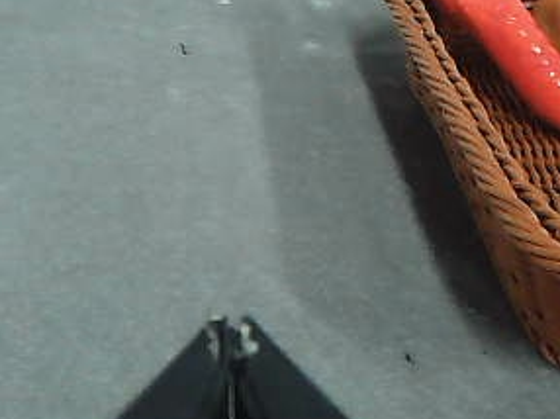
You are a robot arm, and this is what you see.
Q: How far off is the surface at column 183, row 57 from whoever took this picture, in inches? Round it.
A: 19 in
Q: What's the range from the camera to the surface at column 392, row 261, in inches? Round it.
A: 14 in
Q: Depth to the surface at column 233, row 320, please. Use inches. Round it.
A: 12 in
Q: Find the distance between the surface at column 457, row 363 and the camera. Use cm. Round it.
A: 31 cm
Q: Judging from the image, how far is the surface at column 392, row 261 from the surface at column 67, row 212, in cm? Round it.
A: 13 cm
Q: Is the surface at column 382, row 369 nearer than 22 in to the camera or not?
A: Yes
